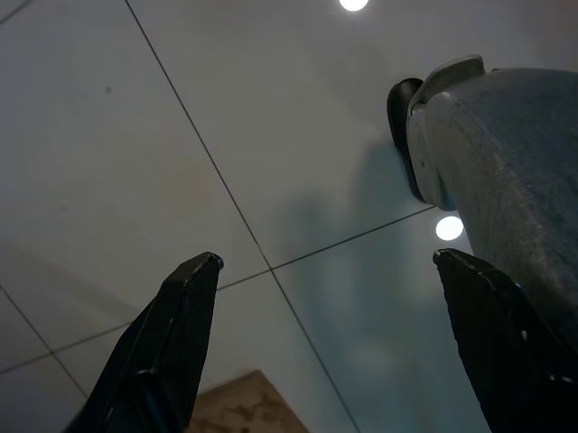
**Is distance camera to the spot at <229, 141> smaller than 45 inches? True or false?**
True.

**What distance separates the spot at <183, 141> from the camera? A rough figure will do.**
Approximately 24 inches.

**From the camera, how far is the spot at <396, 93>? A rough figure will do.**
Approximately 22 inches.

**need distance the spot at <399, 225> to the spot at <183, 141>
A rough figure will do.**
Approximately 15 inches.

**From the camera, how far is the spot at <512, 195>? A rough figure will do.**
Approximately 4 inches.

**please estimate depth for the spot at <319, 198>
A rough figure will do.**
Approximately 24 inches.

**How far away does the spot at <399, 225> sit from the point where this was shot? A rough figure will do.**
Approximately 24 inches.

